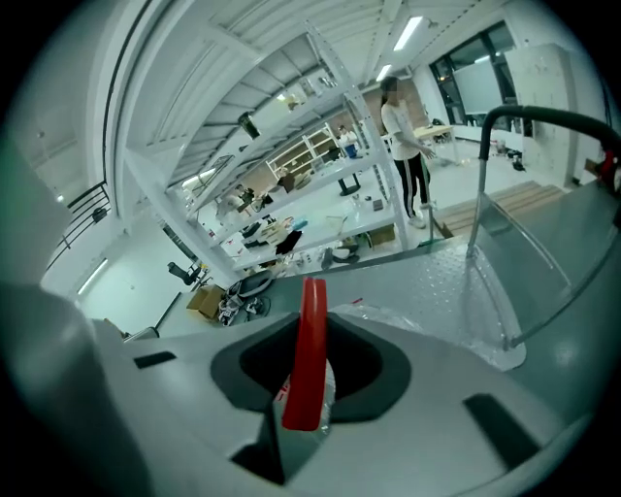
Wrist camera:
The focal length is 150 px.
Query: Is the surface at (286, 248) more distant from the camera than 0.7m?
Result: Yes
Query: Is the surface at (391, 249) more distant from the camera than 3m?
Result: No
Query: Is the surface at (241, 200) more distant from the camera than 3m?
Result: No
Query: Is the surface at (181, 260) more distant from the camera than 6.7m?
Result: No
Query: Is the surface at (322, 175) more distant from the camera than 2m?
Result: No
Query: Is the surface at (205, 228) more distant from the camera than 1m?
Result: Yes
